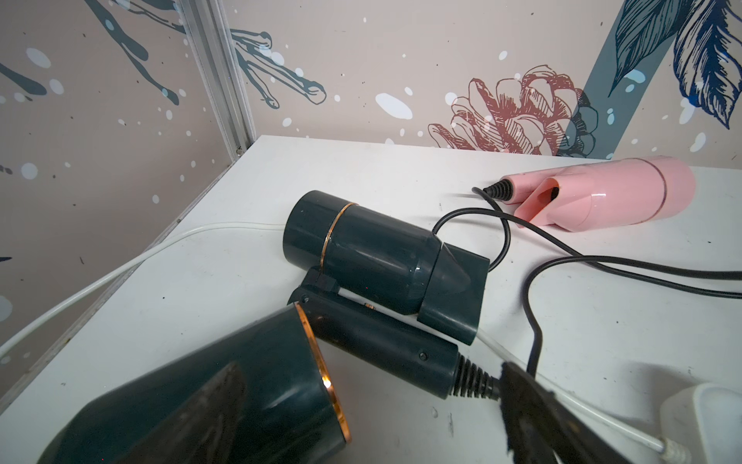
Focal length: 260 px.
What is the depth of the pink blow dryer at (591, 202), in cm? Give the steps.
Actual size ≈ 6.1 cm
Edge pixels: (586, 164), (595, 228)
Size in pixels = √((595 − 586)² + (228 − 164)²) = 65 px
Depth = focal length × actual size / size in pixels = 260 × 6.1 / 65 = 24.4 cm
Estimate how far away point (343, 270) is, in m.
0.19
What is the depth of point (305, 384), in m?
0.12
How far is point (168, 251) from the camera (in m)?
0.26
